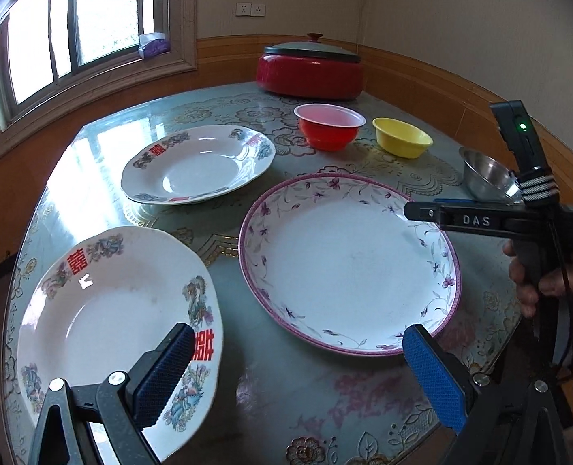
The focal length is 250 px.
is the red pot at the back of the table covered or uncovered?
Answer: covered with a lid
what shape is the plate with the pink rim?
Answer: round, slightly oval in view
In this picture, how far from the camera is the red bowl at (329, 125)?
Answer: Approximately 0.337 metres
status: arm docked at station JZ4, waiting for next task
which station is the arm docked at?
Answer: The arm is docked at station JZ4.
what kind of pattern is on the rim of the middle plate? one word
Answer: floral
